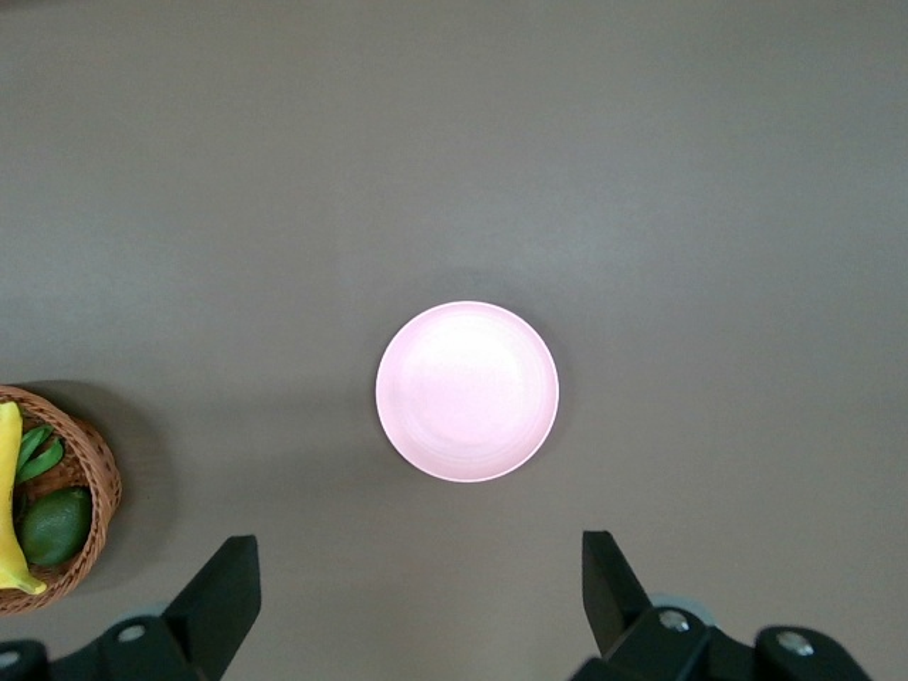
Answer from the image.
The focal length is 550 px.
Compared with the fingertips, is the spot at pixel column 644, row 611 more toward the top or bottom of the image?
bottom
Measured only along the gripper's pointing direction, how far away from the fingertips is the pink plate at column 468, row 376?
443 mm
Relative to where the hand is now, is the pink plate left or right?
right
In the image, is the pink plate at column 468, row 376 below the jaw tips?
no
